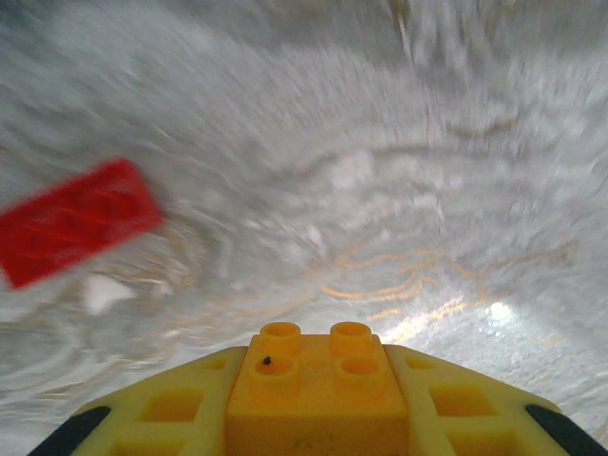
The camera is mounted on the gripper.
What's the length of the vector from point column 250, row 225 to the orange-yellow lego brick located at column 313, row 400? Use centimetres. A rough figure will do. Leave out the unit. 12
ok so point column 303, row 167 and the orange-yellow lego brick located at column 313, row 400, which one is further away from the camera in this shot point column 303, row 167
Is the distance from the camera to point column 365, row 392 smaller than the distance from the camera to point column 544, row 391? Write 1 for yes and 0 for no. 1
How much is the distance from point column 365, row 392 to point column 550, row 408? Use centimetres. A rough figure will do. Leave out the unit. 3
Estimate depth: point column 250, row 225. Use centimetres. A rough figure will do. Leave out the unit. 18
What depth does the camera see point column 390, row 429 at? Use centimetres. A rough figure will do. Leave out the unit. 7
What's the depth of point column 387, row 302 in this frame? Use centimetres. A rough figure will do. Leave out the unit. 19
